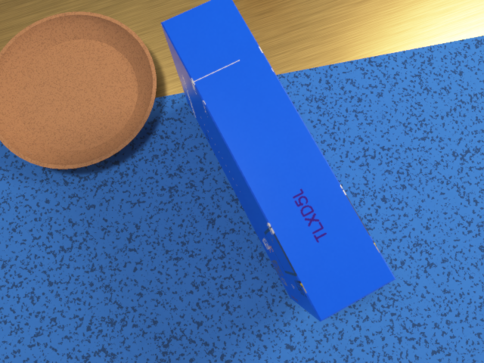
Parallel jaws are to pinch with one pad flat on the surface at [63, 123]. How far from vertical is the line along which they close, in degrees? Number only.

0

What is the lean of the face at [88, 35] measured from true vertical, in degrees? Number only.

58

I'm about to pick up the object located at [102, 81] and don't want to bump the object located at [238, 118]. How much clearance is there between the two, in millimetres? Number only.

26

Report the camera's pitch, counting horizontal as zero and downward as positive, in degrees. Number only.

78

